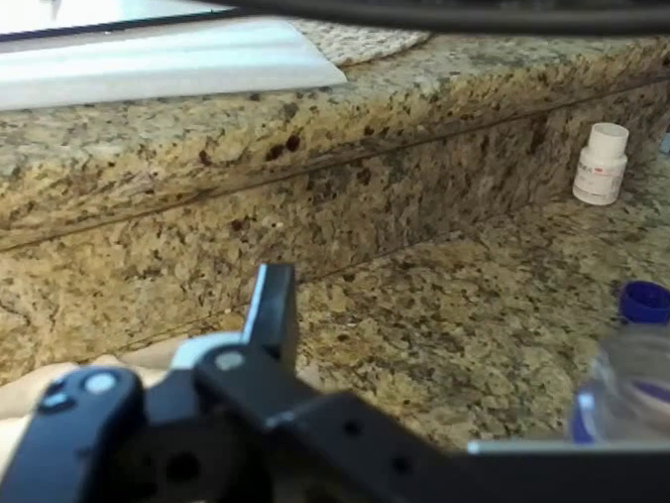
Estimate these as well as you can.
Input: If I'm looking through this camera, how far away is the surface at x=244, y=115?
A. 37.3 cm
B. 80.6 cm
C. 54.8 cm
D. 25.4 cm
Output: A.
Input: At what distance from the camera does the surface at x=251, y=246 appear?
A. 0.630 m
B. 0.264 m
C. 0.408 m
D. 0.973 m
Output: C.
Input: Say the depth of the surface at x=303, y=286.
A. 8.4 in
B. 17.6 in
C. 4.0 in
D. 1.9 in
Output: B.
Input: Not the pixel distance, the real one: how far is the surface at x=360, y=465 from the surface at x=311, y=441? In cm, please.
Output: 0.7 cm
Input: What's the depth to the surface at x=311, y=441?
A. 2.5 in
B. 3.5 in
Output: B.
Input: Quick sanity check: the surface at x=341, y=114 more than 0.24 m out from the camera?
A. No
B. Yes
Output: B.
